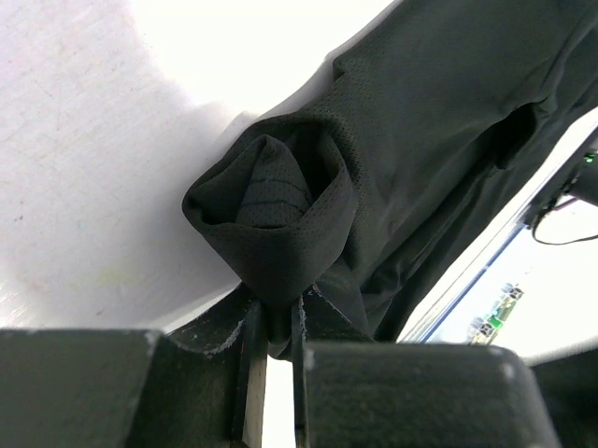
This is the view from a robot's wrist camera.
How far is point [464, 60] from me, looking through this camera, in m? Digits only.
0.157

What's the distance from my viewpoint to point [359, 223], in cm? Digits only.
15.6

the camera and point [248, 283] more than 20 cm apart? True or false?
false

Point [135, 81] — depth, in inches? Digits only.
3.2

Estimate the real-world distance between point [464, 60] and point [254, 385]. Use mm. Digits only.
155

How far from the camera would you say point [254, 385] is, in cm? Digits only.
7.8

